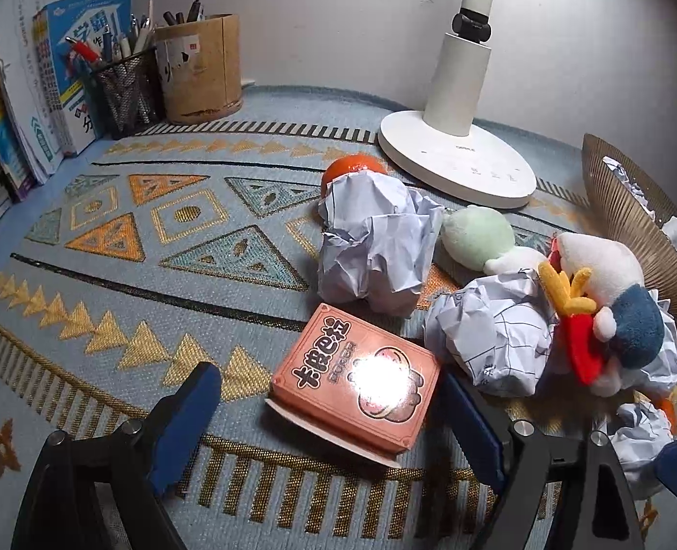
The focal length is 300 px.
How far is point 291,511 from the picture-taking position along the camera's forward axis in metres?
0.083

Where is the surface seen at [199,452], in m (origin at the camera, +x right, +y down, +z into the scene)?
(-0.054, 0.070, 0.093)

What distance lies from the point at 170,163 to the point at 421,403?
10.05 inches

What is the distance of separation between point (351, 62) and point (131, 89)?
0.257m

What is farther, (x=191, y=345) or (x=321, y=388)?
(x=191, y=345)

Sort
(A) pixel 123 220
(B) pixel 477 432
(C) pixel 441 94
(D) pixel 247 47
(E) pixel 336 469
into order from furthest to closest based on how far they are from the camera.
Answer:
(D) pixel 247 47 > (C) pixel 441 94 > (A) pixel 123 220 > (E) pixel 336 469 > (B) pixel 477 432

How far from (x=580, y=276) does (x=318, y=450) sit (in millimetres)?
133

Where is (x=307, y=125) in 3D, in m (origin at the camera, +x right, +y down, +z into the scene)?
(-0.030, -0.149, 0.269)

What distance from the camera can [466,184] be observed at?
0.199 meters

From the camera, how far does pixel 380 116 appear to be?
0.296 meters

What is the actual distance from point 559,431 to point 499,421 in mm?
82

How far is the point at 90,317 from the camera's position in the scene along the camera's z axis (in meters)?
0.121

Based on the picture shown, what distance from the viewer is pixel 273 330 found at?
0.433ft

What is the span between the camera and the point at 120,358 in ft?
0.365

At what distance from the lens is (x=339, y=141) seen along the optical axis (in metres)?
0.251

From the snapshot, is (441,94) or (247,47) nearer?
(441,94)

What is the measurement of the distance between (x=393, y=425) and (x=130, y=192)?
0.786 feet

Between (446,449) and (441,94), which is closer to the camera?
(446,449)

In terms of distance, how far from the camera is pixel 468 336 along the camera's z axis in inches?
3.87

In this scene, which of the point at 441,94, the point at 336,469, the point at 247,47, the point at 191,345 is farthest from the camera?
the point at 247,47

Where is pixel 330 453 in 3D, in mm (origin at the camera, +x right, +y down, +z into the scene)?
(-2, 68, 100)

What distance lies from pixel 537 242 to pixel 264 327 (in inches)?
8.09

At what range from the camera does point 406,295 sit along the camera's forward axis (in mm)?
114
